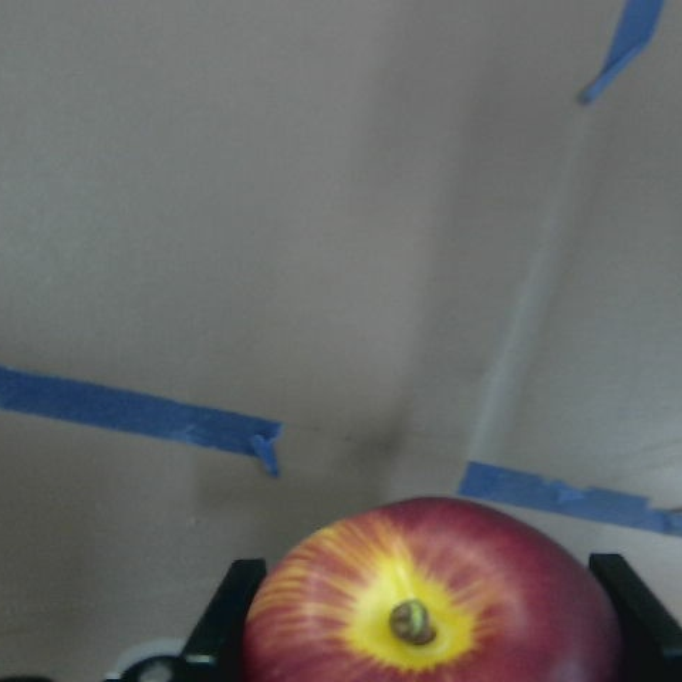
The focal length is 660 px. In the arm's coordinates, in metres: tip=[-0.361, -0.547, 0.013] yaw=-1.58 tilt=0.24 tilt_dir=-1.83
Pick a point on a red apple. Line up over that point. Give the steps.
Red apple: pixel (426, 588)
Spot straight below the gripper: (403, 547)
Gap right in the image ≈ -0.010 m (measured in the arm's xy plane; from this camera angle, the point appears right of the landing spot)
Gap up in the image ≈ 0.018 m (measured in the arm's xy plane; from this camera angle, the point appears below the landing spot)
Image right, in the arm's axes = (cos(yaw), sin(yaw)) = (cos(-1.58), sin(-1.58)) = (-0.009, -1.000)
Image up, in the arm's axes = (-sin(yaw), cos(yaw)) = (1.000, -0.009)
Move = gap right × image right + gap up × image up = -0.010 × (-0.009, -1.000) + 0.018 × (1.000, -0.009) = (0.018, 0.010) m
Goal = tip + move = (-0.361, -0.547) + (0.018, 0.010) = (-0.343, -0.537) m
Length of the move = √(0.018² + 0.010²) = 0.021 m
Lined up already (within 0.02 m)? 0.021 ≥ 0.02, so no
